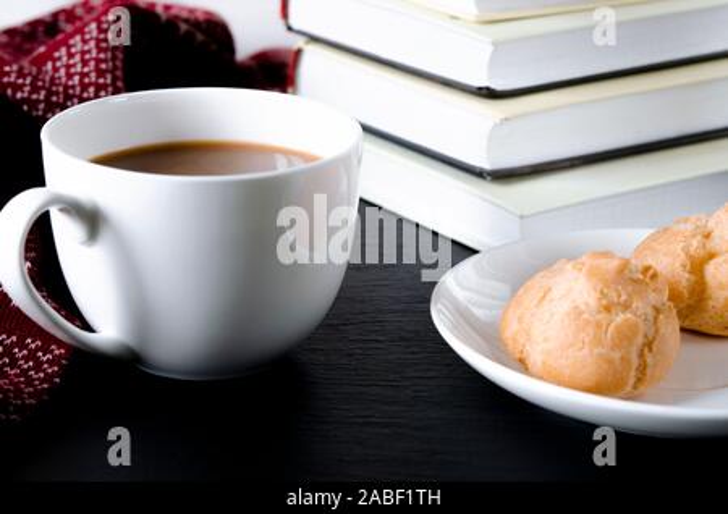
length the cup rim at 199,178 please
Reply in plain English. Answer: Estimated 3.6 in.
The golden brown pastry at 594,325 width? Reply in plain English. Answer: About 1.9 in.
